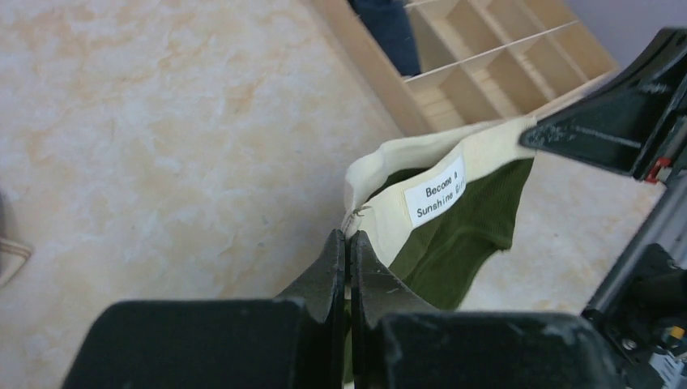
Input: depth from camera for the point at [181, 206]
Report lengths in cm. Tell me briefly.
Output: Depth: 33.8cm.
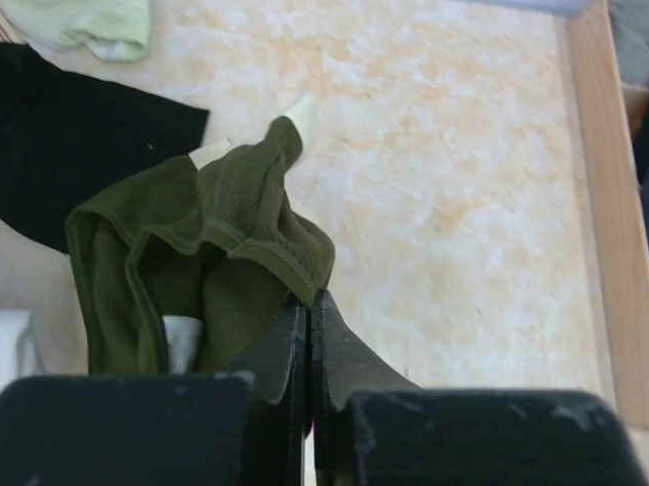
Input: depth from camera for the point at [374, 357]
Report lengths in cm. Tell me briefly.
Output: Depth: 8.8cm.
